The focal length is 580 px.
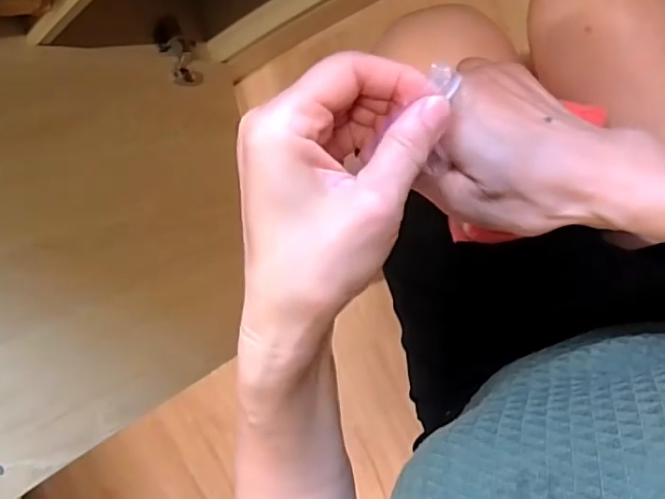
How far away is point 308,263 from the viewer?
0.721 ft

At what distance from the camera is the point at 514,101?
259 mm

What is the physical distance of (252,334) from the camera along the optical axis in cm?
24.4

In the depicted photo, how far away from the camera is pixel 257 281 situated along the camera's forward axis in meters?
0.23

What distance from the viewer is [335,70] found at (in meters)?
0.22

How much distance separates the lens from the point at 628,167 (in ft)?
0.78

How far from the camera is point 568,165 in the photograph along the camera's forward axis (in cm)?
24.2

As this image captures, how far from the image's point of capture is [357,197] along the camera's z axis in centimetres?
21.5
